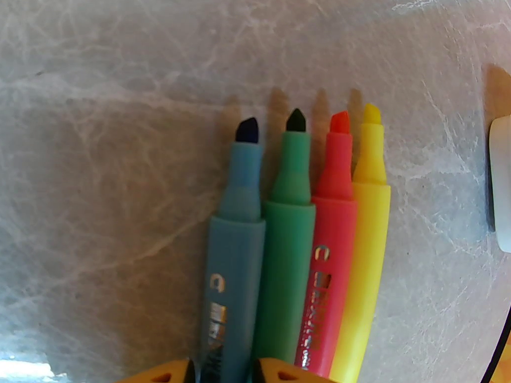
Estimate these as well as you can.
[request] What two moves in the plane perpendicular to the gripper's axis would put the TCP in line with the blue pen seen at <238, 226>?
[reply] right: 0.3 cm, up: 4.2 cm
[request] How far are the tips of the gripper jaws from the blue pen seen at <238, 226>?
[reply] 4.3 cm
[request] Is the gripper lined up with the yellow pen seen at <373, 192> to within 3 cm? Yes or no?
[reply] no
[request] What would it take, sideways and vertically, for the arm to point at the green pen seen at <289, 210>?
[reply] right: 1.6 cm, up: 4.3 cm
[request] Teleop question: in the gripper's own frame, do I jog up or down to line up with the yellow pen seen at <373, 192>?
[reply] up
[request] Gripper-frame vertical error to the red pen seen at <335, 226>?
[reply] up: 3.6 cm
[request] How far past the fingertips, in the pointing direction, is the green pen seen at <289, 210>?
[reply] 1.6 cm
